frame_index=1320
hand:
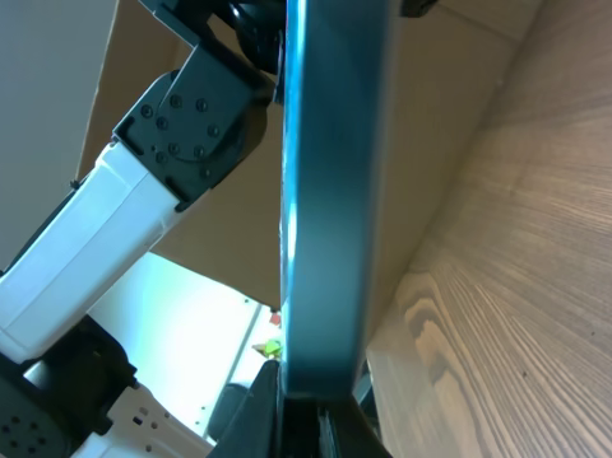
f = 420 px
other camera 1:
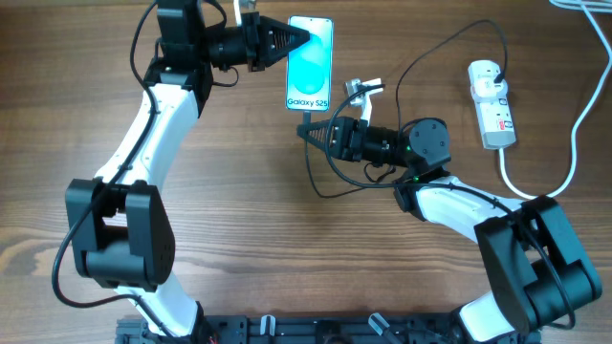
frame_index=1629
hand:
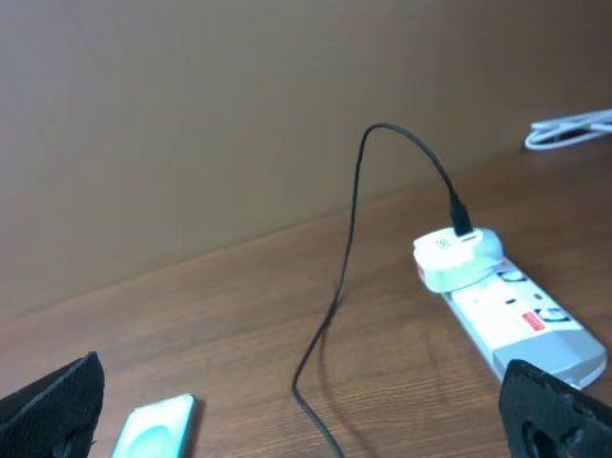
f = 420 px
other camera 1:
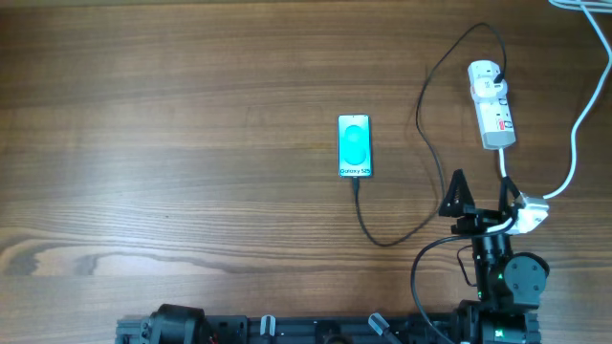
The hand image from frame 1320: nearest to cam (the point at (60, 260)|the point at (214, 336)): The point at (60, 260)
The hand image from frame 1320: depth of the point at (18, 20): 2.2 metres
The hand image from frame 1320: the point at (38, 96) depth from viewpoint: 2.3 metres
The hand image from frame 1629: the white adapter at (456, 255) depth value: 0.3 metres
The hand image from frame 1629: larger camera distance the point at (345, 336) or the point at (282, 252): The point at (282, 252)
